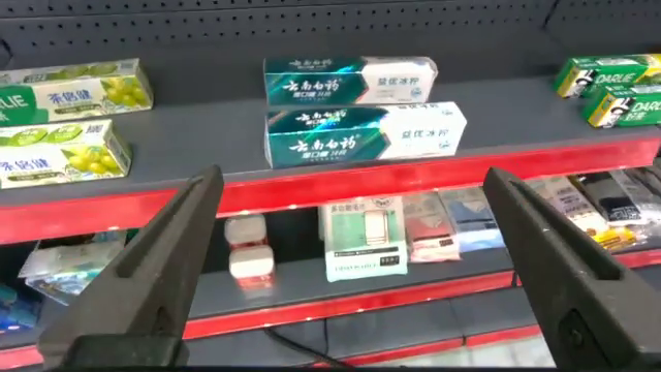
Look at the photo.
Q1. Give an estimate of the distance between the teal-and-white boxes at pixel (362,134) and the point at (633,130). Reply in plain English.
A1. distance from the teal-and-white boxes at pixel (362,134) to the point at (633,130) is roughly 36.0 cm

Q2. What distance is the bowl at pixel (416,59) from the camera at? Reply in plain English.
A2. I don't see a bowl.

Q3. please estimate depth for the point at (345,41)
Reply in plain English.
A3. From the viewpoint of this photo, the point at (345,41) is 53.7 cm away.

Q4. For this image, determine the depth of the point at (154,154). Reply in plain English.
A4. By my estimate, the point at (154,154) is 37.7 cm from the camera.

